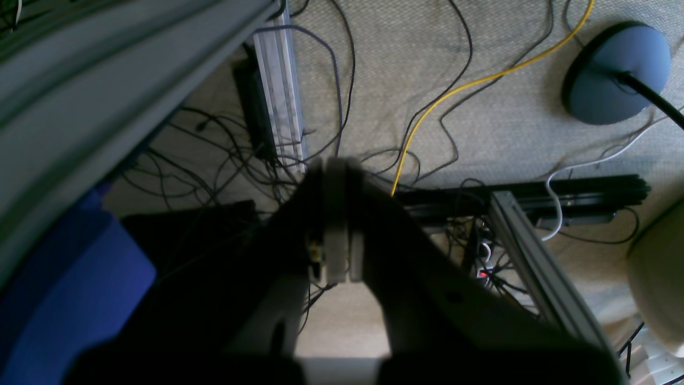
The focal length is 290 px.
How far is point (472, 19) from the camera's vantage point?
1.782 feet

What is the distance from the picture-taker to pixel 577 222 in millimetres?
785

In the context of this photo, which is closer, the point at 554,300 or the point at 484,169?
the point at 554,300

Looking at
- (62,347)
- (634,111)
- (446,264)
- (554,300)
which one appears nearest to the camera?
(446,264)

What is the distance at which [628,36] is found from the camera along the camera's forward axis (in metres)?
0.542

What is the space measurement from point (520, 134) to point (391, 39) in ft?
1.264

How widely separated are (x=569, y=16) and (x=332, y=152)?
53.7 cm

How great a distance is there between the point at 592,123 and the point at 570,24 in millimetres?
235

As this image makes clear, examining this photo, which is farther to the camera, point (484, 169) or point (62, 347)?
point (484, 169)

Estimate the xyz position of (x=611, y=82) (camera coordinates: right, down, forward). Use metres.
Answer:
(0.554, -0.228, 0.596)

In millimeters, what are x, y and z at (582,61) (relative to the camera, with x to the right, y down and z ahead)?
(477, -261, 577)

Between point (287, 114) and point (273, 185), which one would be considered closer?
point (287, 114)

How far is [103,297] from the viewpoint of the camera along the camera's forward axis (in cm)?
12.3

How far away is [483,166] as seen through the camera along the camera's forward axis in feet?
2.460

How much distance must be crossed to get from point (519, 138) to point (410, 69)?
12.90 inches

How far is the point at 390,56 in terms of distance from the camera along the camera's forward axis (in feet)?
1.911

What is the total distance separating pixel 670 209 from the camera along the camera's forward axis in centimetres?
83.1

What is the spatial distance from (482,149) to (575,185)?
293 mm

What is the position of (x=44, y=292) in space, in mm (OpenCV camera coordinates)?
(-107, 35, 103)

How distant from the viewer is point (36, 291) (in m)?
0.102

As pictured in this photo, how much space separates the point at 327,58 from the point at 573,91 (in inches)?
20.33

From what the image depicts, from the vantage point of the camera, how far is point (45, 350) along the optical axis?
101 millimetres

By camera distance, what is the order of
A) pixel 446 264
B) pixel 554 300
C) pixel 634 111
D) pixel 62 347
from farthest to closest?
pixel 634 111 → pixel 554 300 → pixel 62 347 → pixel 446 264
